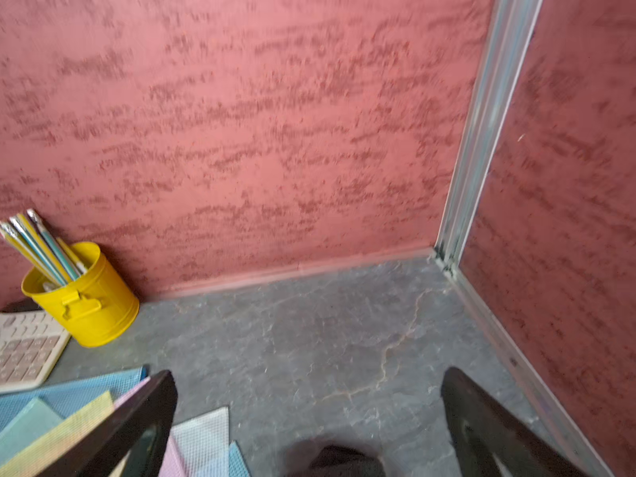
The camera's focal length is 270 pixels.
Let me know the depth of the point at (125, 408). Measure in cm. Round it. The depth is 7 cm.
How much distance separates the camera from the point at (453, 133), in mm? That's 402 mm.
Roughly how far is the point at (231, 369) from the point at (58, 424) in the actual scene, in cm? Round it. They're about 22 cm apart.
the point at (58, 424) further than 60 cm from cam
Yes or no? no
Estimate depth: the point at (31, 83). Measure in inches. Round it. The point at (31, 83) sits about 11 in away.
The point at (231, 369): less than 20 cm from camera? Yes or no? no
